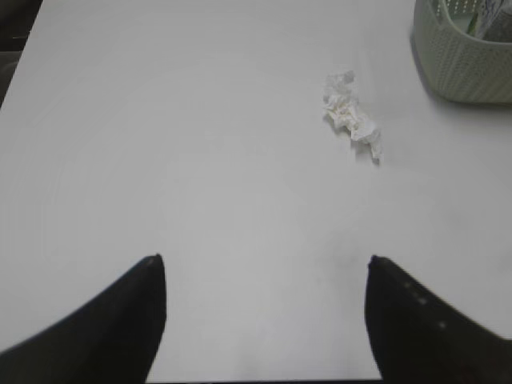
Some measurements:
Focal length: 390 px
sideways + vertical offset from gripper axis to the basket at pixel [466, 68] Right: 18.3 centimetres, then up: 4.2 centimetres.
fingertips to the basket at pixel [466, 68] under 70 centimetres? Yes.
